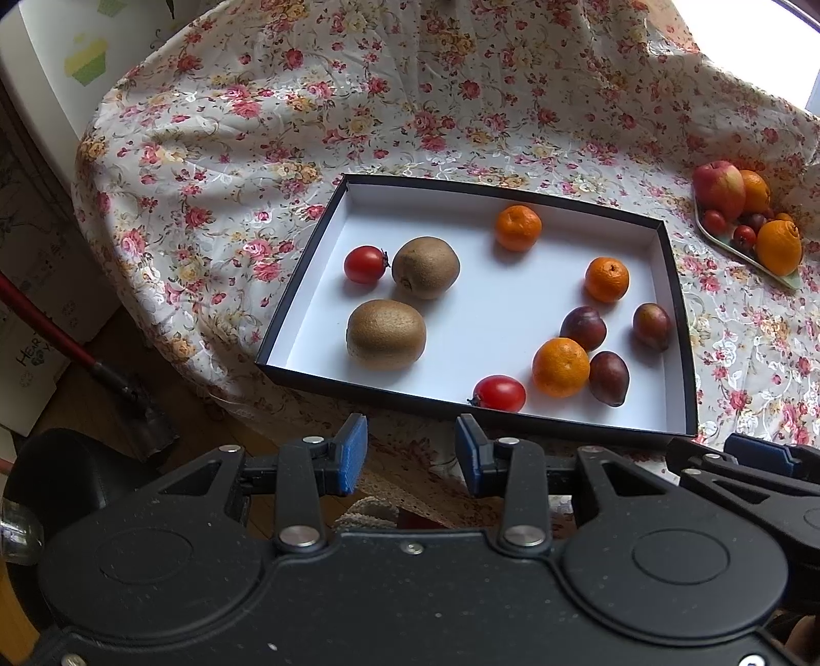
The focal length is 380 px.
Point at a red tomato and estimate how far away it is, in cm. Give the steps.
Position in the image: (365, 264)
Endpoints: (366, 246), (366, 284)
Size in pixels = 284 - 246 = 38 px
Actual size ~ 3.2 cm
Distance = focal length * actual size / size in pixels = 380 * 3.2 / 38 = 32.0 cm
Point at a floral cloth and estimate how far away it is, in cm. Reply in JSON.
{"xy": [211, 163], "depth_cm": 32.1}
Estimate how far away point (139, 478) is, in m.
0.46
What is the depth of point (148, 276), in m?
0.30
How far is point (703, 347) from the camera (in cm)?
27.8
